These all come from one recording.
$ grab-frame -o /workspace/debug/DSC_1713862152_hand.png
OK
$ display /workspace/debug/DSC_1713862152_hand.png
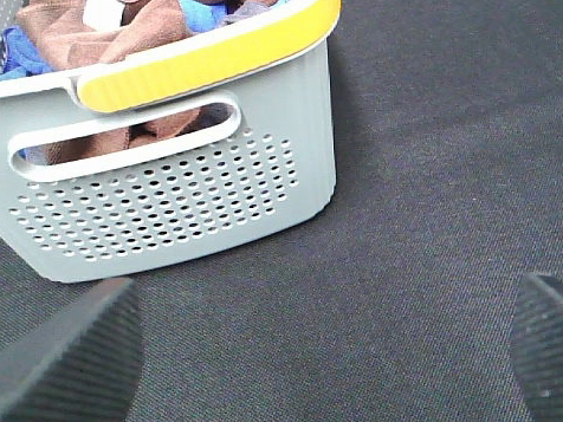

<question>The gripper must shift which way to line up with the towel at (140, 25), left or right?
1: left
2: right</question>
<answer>1</answer>
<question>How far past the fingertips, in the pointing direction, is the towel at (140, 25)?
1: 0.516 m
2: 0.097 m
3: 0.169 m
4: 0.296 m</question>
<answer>4</answer>
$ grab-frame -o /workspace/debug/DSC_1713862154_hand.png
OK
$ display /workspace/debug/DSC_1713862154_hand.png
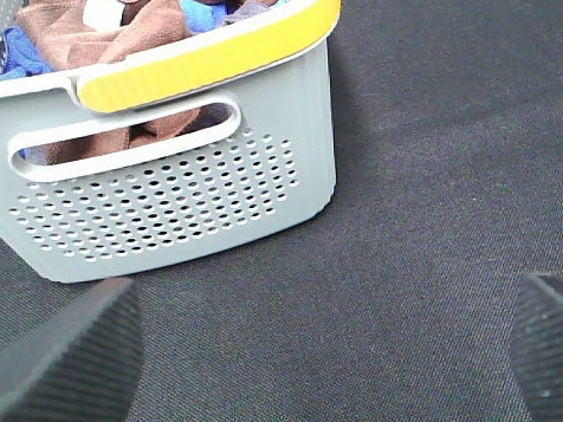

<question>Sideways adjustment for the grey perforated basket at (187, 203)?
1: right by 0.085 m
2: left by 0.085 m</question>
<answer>2</answer>
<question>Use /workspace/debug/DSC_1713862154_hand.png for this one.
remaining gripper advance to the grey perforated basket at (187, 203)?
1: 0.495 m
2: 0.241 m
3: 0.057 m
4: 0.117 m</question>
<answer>2</answer>
